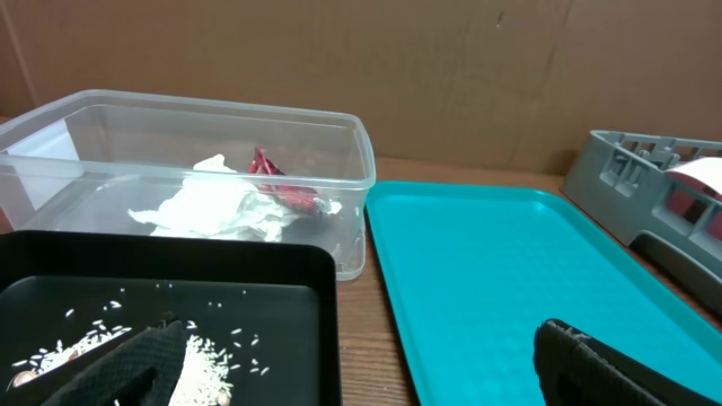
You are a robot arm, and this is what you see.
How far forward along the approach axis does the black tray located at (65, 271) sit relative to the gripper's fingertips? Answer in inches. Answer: 7.0
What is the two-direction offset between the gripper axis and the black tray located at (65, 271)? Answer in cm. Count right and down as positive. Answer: -25.1, 11.4
